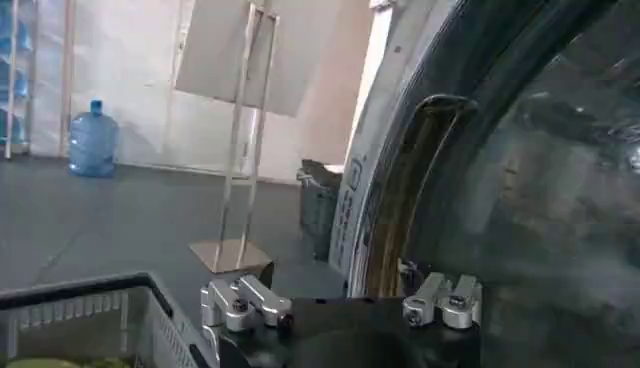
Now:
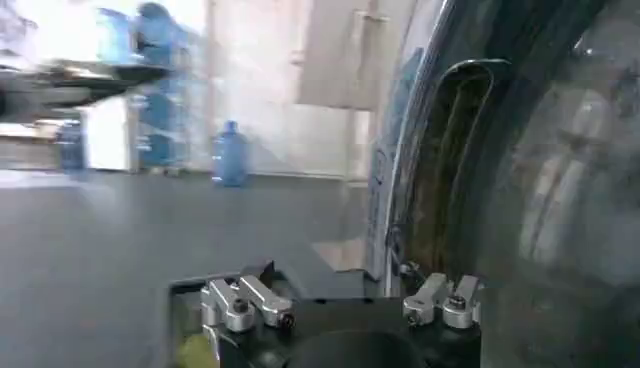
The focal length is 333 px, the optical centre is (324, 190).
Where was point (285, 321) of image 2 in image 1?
on the gripper
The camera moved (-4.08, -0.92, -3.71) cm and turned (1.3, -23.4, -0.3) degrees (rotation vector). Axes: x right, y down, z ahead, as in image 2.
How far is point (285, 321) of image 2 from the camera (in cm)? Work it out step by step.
Match in image 1: it moves with the camera, so can't triangulate
Depth ~ 12.8 cm
